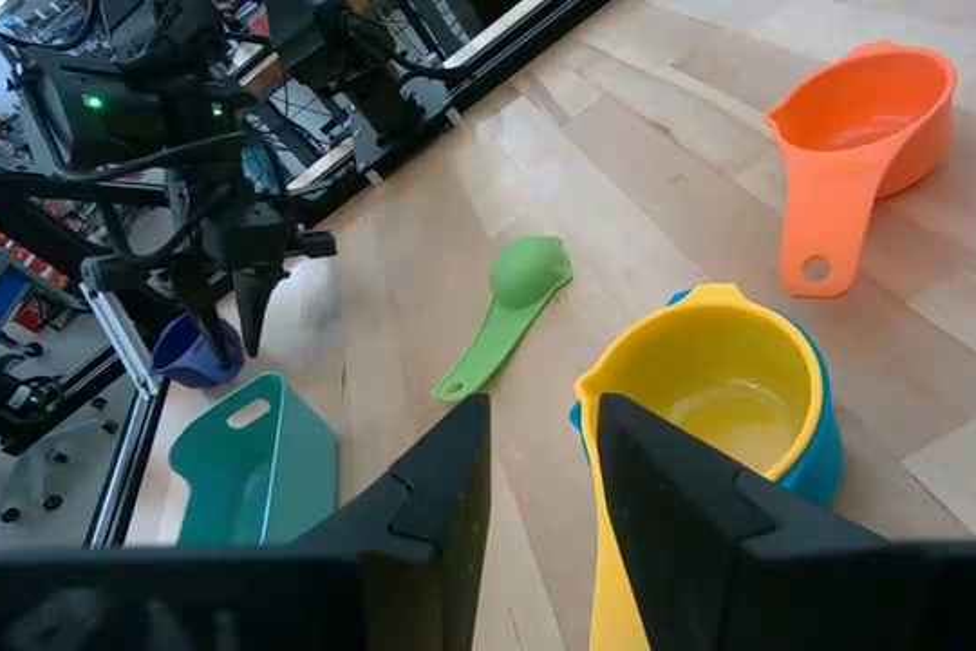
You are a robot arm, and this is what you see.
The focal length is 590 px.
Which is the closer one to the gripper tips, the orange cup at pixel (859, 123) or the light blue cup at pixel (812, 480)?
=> the light blue cup
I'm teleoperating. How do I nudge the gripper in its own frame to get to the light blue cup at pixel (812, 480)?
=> right by 87 mm, down by 53 mm and forward by 57 mm
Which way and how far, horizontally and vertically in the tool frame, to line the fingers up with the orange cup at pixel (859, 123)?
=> right by 171 mm and up by 47 mm
